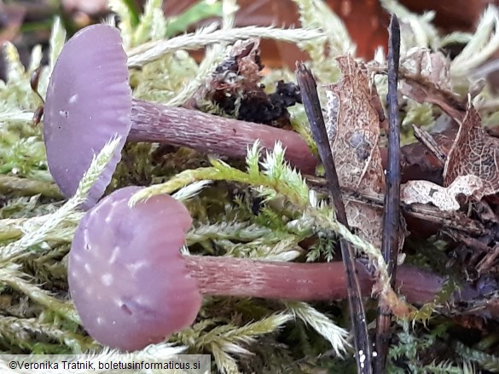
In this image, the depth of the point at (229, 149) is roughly 13.5cm.
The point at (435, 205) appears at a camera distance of 12.7cm.
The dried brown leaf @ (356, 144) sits 13.1cm from the camera.
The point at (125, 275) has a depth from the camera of 11.0cm.
